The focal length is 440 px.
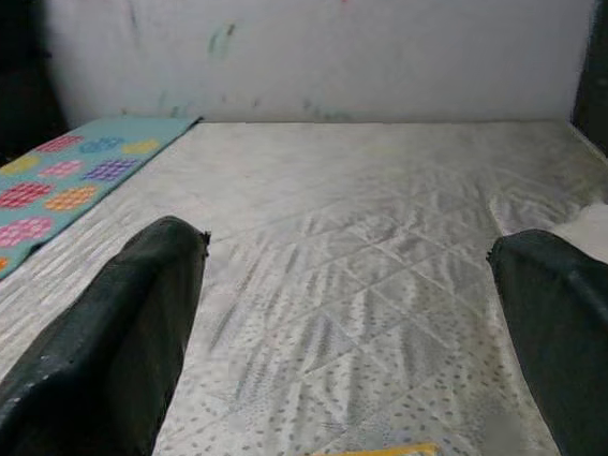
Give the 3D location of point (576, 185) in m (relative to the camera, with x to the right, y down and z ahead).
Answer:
(0.634, -0.100, 1.000)

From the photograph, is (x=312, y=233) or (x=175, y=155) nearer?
(x=312, y=233)

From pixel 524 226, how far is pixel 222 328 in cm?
62.4

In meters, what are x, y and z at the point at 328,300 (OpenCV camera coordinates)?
(0.041, 0.121, 0.728)

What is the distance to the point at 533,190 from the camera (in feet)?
3.268

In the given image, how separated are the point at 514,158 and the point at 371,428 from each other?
35.15 inches

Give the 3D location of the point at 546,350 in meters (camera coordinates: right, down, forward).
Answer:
(0.045, 0.023, 0.081)

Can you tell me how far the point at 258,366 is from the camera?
62.2cm

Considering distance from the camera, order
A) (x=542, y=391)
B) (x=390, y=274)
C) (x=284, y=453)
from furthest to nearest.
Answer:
(x=390, y=274)
(x=284, y=453)
(x=542, y=391)

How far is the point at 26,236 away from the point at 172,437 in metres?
0.687

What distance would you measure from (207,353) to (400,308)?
30.6 cm

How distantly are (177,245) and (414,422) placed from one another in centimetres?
52.6

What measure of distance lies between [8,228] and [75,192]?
183 mm

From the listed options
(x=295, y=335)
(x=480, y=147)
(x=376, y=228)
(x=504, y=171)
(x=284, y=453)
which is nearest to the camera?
(x=284, y=453)

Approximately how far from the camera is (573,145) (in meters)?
1.181

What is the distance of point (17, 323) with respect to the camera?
0.744 m

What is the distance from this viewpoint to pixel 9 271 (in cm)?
87.6

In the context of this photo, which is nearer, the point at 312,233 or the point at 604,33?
the point at 312,233

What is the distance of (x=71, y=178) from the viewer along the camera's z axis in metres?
1.242

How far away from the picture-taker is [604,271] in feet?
0.240

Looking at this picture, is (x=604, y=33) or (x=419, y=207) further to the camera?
(x=604, y=33)

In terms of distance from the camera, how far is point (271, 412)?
556 millimetres

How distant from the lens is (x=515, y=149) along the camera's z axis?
1194mm
